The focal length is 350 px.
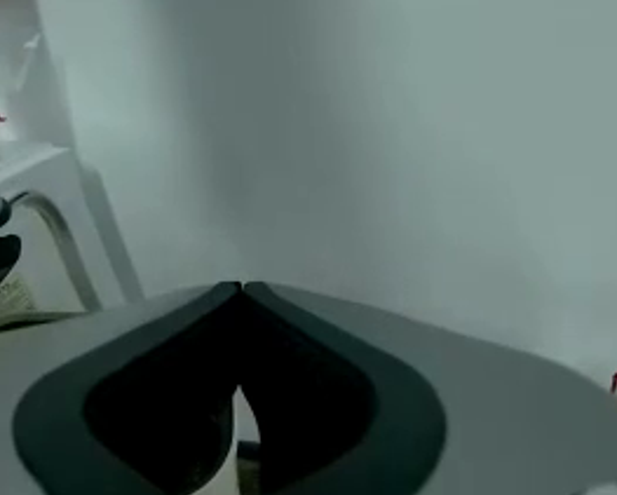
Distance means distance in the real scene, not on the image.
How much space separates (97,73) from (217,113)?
152 mm

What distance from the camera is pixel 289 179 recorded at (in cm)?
36.8

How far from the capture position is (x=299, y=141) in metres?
0.340

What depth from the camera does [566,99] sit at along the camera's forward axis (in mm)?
283

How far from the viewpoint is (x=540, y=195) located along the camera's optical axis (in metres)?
0.346

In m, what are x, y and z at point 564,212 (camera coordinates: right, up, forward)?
(0.275, 0.020, 0.355)

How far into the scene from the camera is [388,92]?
30.0cm

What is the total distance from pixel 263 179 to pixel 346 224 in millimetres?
101

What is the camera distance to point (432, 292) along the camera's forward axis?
438mm

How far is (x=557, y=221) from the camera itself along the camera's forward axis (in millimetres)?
362

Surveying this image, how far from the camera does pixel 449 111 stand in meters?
0.305

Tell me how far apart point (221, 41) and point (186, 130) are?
0.106 metres

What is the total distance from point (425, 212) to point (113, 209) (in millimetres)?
381

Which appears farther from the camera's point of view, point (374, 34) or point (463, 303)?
point (463, 303)

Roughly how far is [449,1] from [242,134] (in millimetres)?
234

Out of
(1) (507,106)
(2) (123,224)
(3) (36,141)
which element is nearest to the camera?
(1) (507,106)

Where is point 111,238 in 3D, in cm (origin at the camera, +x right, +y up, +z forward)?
(-26.8, 0.0, 45.3)

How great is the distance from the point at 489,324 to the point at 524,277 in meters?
0.082

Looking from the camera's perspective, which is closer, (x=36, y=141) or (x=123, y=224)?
(x=36, y=141)

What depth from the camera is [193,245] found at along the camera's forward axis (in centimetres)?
44.3

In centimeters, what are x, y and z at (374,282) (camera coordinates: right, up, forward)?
(7.7, -4.3, 43.9)

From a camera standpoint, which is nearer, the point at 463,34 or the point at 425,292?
the point at 463,34

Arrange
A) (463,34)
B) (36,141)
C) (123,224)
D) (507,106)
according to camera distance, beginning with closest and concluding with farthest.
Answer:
(463,34)
(507,106)
(36,141)
(123,224)
